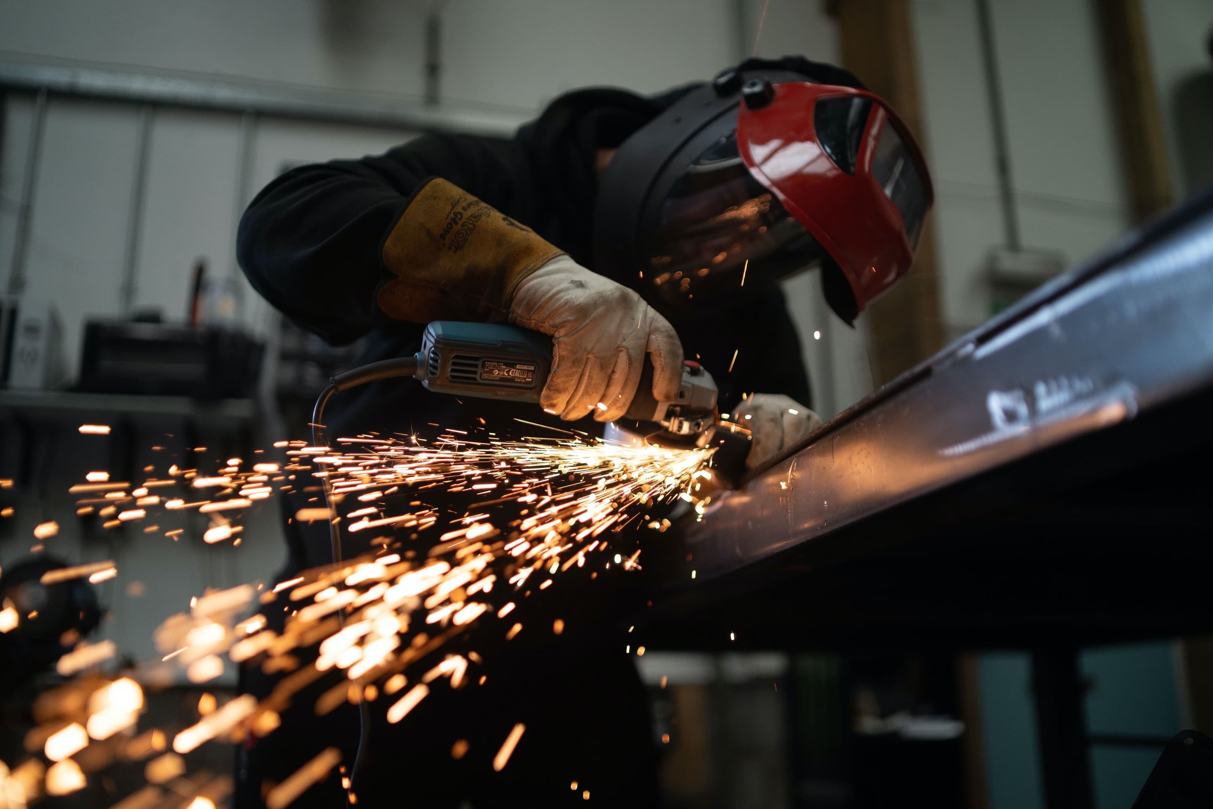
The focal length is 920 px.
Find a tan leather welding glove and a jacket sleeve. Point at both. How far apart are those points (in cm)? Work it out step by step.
Tan leather welding glove: at (456, 259), depth ~ 76.0 cm
Jacket sleeve: at (382, 237), depth ~ 76.9 cm
Gap in the image plane ~ 6.6 cm
Depth gap = 76.9 - 76.0 = 0.9 cm
Straight-line distance = sqrt(gap in the image plane**2 + depth gap**2) = sqrt(6.6**2 + 0.9**2) = 6.7 cm
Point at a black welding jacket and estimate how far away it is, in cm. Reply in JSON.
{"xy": [524, 186], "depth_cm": 94.8}
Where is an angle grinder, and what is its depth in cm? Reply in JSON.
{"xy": [527, 379], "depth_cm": 75.0}
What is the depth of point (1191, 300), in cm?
37.9
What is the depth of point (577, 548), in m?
0.919
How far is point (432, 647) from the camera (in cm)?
87.9
